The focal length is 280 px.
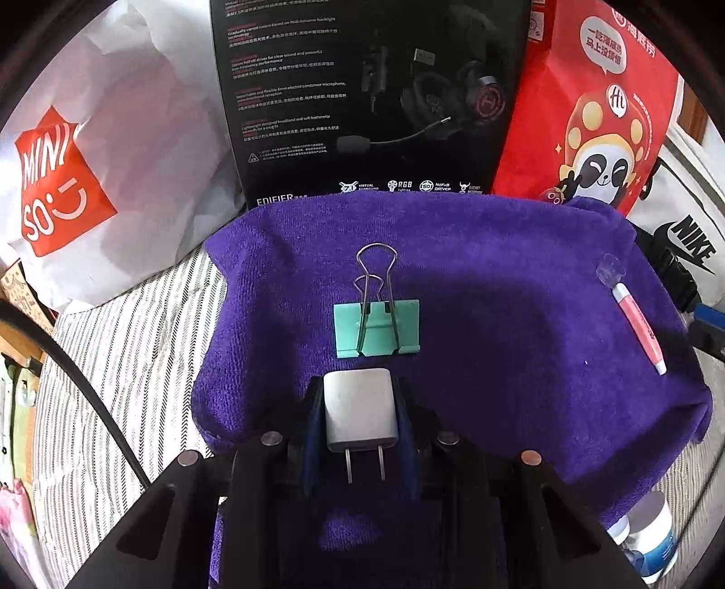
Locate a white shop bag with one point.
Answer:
(113, 150)

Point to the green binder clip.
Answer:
[375,326]

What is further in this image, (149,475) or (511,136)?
(511,136)

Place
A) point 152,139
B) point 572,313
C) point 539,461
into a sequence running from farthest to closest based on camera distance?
point 572,313 → point 152,139 → point 539,461

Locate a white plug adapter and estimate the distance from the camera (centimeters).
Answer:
(360,407), 9.9 centimeters

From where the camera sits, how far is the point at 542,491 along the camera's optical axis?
51 millimetres

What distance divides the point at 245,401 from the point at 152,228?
135 millimetres

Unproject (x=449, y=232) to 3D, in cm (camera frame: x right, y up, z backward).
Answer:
(6.0, 5.4, -17.2)

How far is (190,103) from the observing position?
0.354ft

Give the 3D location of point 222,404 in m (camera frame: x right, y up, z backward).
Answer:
(-0.049, -0.032, -0.089)

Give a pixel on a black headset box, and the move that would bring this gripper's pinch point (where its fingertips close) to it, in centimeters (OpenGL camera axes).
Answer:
[362, 91], offset (0.3, 17.5, -0.3)

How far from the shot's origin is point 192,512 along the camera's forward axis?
0.150 feet

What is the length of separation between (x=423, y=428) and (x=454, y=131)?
194mm

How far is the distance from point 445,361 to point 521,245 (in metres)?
0.119

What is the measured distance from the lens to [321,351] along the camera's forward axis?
13.7cm

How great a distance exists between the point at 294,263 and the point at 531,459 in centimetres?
14.5

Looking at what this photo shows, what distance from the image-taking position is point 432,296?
0.515ft

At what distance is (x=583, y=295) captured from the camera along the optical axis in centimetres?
16.2

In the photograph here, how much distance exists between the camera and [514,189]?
0.193 meters

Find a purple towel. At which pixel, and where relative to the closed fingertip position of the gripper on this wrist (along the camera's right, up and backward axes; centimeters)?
[498,317], offset (8.3, 3.3, -1.9)

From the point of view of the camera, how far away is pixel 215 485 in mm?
62

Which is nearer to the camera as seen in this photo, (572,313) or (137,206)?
(137,206)
